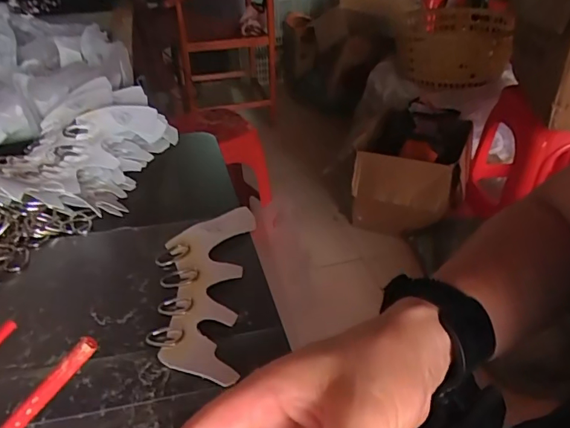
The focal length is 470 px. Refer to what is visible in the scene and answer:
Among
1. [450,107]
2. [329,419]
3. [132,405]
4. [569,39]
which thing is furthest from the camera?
[450,107]

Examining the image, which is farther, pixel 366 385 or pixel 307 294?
pixel 307 294

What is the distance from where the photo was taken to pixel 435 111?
1.748 meters

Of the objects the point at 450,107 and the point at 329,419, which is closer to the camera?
the point at 329,419

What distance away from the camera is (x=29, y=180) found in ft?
1.519

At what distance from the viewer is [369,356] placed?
0.196 metres

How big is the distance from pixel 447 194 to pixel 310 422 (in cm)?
149.3

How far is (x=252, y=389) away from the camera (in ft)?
0.647

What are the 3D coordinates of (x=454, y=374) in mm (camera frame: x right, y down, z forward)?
(84, 79, 234)

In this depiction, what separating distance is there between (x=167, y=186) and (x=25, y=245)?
0.192 metres

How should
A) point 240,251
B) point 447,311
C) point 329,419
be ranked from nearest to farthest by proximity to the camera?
point 329,419, point 447,311, point 240,251

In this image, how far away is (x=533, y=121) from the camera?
1.530m

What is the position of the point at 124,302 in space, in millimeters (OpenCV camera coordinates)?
(-134, 74, 395)

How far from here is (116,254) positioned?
0.451m

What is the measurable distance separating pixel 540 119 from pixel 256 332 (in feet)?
4.816

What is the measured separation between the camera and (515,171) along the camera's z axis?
5.101 feet

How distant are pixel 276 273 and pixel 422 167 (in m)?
0.592

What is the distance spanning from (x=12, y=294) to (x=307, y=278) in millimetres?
1196

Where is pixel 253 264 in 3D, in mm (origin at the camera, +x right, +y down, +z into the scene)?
(-29, 46, 435)

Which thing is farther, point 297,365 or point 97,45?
point 97,45

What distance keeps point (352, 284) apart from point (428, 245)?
31.6cm

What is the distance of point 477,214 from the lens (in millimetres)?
1700

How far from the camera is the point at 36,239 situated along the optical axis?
472 mm
